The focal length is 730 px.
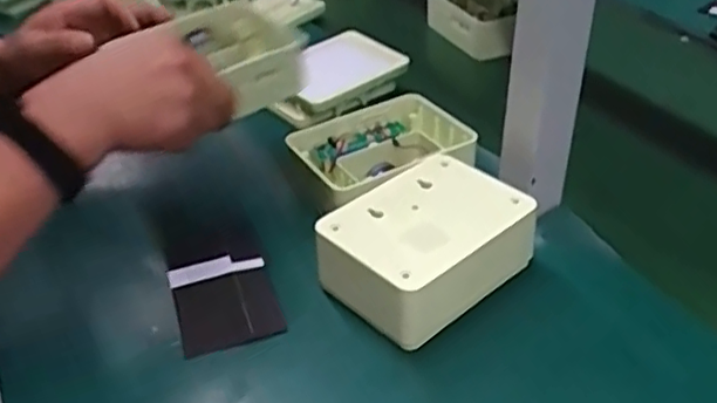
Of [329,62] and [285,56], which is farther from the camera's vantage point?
[329,62]

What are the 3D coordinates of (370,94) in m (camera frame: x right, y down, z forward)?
(0.013, -0.112, 0.764)

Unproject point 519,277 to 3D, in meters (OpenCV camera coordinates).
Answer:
(0.121, 0.057, 0.547)

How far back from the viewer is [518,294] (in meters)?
0.542

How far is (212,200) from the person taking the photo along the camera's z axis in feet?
2.462

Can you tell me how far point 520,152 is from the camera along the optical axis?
0.567 metres

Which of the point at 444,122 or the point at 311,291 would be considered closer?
the point at 311,291

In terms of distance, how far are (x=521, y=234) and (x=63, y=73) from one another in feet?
1.109

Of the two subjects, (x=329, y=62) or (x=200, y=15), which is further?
(x=329, y=62)

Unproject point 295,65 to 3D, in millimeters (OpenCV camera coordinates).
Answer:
(-55, -119, 635)

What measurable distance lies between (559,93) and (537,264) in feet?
0.423

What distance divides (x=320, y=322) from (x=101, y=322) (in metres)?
0.152

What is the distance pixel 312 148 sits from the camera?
65.1 centimetres

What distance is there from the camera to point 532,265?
552 millimetres

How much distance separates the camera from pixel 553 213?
1.937ft

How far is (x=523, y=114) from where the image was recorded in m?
0.548

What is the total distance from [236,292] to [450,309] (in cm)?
16.6

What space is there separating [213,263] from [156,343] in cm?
8.2

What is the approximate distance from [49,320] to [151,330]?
0.070 metres

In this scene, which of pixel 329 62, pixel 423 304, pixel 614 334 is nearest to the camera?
pixel 423 304

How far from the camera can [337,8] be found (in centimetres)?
99.0

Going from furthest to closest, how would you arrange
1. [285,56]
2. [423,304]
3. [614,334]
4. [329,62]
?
1. [329,62]
2. [285,56]
3. [614,334]
4. [423,304]

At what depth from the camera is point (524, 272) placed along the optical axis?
55.2cm
